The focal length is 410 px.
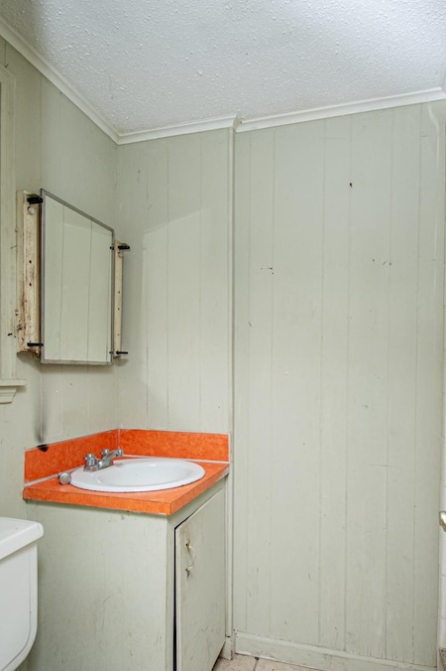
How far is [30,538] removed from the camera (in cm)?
116

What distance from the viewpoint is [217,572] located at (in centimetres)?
163

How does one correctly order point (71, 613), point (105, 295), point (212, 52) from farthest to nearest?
1. point (105, 295)
2. point (212, 52)
3. point (71, 613)

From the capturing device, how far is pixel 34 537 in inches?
46.1

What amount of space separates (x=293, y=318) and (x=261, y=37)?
982 millimetres

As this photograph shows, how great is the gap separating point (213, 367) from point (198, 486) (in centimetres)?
58

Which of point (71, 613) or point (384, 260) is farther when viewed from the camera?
point (384, 260)

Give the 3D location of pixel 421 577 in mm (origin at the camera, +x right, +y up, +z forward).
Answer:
(809, -983, 1520)

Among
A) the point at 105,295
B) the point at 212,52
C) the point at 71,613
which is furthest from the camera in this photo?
the point at 105,295

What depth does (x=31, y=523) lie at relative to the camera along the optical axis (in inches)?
47.6

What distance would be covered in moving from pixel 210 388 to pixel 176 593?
85 centimetres

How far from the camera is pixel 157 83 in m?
1.77

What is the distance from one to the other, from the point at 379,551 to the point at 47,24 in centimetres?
225

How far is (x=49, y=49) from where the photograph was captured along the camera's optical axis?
63.2 inches

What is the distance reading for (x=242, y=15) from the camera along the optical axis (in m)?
1.43

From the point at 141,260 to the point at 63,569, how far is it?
136 centimetres

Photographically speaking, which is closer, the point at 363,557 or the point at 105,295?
the point at 363,557

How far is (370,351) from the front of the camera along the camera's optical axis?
1.70 meters

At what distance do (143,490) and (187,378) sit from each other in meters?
0.66

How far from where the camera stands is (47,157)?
1671 mm

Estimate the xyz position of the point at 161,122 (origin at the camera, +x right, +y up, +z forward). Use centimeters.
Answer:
(-28, 95, 203)

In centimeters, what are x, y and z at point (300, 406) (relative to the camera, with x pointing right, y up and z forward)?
(34, -32, 176)

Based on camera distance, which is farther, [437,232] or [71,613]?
[437,232]
